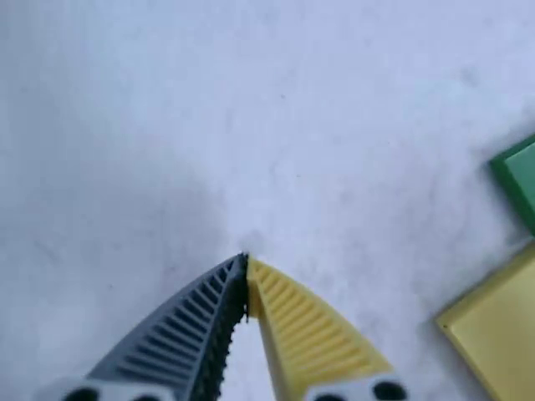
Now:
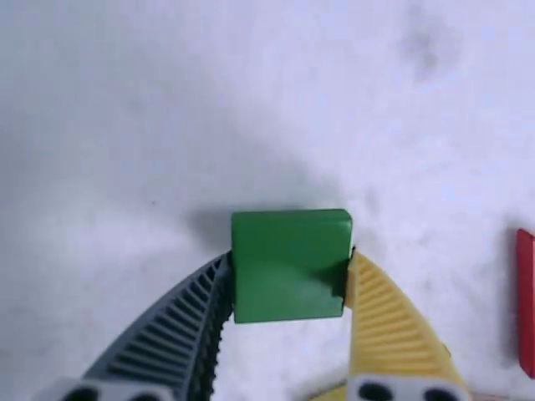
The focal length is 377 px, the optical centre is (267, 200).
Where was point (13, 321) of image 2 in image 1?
[141, 241]
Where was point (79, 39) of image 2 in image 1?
out of view
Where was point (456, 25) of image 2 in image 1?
out of view
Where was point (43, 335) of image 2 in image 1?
[168, 254]
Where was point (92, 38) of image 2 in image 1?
out of view
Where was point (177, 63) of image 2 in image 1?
out of view
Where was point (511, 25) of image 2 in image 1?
out of view
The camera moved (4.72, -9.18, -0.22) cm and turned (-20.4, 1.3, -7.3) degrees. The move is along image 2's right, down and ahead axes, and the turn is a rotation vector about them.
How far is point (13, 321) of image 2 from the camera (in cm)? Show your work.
Match in image 1: (141, 241)
Lens distortion: small
Without the rotation = (141, 241) rotated by (20.4, -1.3, 7.3) degrees = (131, 87)
Disparity in y = 87 - 321 = -234 px
Pixels from centre = 87 - 200 = -113 px
Depth = (focal length × move down - pixels from centre × move ahead) / disparity = (377 × (-9.18) - (-113) × (-0.22)) / (-234) = (-3460.86 - 24.86) / (-234) = -3485.72 / (-234) = 14.9 cm
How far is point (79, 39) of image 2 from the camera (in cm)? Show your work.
Match in image 1: out of view, so can't triangulate
Depth ≈ 11.3 cm
